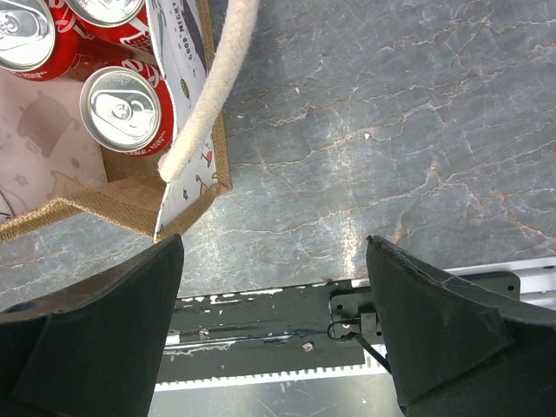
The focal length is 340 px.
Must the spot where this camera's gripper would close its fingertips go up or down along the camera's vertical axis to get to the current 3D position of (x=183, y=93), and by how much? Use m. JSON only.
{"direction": "up", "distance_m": 0.086}

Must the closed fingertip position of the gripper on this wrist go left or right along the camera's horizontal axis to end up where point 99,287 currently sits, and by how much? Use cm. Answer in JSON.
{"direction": "left", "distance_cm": 4.6}

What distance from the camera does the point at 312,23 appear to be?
300 mm

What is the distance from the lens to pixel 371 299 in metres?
0.368

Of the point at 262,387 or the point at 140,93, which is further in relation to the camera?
the point at 262,387

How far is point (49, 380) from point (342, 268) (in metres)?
0.327

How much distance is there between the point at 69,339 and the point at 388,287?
0.322ft

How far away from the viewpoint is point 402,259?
0.372 ft

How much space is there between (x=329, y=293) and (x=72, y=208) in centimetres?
26.6

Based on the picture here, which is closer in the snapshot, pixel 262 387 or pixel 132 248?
pixel 132 248

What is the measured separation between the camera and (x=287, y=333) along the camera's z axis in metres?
0.394

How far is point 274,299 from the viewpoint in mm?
383

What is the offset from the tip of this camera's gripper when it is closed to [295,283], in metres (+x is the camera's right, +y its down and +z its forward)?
(0.022, 0.065, 0.227)

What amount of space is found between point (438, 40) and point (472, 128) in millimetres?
87

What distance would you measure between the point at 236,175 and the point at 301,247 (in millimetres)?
102

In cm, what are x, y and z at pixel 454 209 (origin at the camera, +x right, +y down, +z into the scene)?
(18.0, 0.0, 34.3)

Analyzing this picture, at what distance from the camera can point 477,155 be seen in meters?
0.327

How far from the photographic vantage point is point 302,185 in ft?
1.129

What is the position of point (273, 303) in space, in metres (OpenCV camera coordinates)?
(-0.005, 0.107, 0.385)

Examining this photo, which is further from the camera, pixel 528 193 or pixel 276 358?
pixel 276 358

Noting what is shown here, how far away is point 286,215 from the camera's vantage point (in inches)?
13.95

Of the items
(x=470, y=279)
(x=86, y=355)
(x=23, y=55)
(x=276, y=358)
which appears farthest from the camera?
(x=276, y=358)

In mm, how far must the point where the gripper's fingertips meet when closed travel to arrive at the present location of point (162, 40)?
133

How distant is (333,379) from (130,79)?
0.385 m

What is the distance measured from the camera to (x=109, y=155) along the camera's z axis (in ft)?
1.124

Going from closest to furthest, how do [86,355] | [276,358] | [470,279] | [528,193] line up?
[86,355], [528,193], [470,279], [276,358]

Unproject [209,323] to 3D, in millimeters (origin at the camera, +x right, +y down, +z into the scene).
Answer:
(-80, 134, 398)
